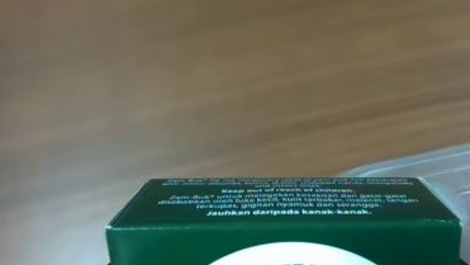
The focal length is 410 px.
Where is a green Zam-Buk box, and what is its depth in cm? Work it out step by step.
Position in the image: (309, 263)
Edges: (112, 262), (457, 262)
Span in the image = 457 - 112 = 345 px
True span ~ 6.0 cm
Distance = focal length * true span / span in the image = 410 * 6.0 / 345 = 7.1 cm
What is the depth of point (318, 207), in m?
0.075
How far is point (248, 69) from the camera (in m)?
0.402
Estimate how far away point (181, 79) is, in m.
0.400
